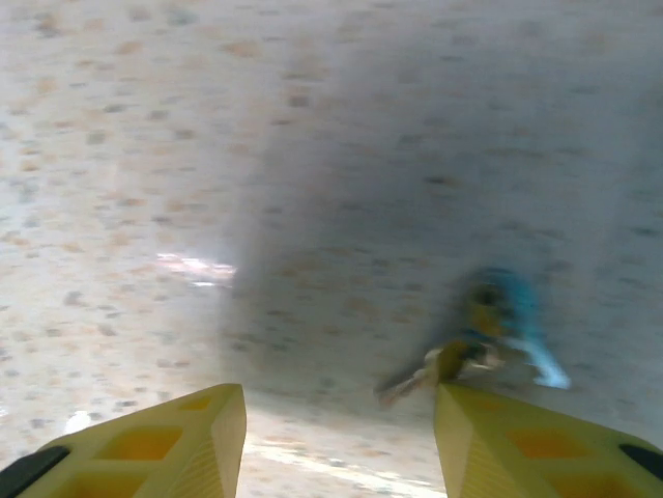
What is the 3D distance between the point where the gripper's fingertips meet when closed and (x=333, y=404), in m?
0.006

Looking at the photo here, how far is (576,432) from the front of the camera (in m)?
0.067

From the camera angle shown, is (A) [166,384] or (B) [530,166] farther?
(A) [166,384]

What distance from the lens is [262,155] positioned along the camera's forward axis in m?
0.082

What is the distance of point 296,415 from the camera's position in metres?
0.102

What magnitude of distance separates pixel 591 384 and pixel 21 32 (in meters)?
0.139

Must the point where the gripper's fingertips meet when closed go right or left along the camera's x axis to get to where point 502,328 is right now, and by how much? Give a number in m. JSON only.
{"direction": "right", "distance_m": 0.034}

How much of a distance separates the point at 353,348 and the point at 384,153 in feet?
0.143

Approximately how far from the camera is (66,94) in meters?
0.085

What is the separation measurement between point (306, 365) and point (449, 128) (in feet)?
0.200

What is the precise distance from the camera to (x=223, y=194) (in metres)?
0.086

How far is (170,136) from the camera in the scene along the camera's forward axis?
84 mm

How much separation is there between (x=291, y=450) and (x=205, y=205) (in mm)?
67

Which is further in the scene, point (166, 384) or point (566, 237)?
point (166, 384)

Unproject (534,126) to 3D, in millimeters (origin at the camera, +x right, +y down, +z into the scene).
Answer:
(36, -22, 71)

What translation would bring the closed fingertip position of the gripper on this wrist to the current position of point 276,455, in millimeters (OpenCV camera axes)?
(-17, 19, 14)

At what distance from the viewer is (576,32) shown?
6.6 cm

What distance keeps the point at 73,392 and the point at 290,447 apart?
64 millimetres

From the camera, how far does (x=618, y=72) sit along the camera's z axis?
6.6 centimetres

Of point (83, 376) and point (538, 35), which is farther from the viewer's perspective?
point (83, 376)

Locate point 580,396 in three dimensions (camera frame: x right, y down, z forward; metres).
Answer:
(0.053, 0.031, 0.086)

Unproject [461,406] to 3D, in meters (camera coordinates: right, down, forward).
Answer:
(0.025, 0.029, 0.077)

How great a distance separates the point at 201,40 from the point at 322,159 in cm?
3.2

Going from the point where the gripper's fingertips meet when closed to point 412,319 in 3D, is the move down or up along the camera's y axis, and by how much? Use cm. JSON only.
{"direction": "up", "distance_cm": 2.0}

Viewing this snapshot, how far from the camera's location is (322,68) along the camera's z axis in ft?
0.245
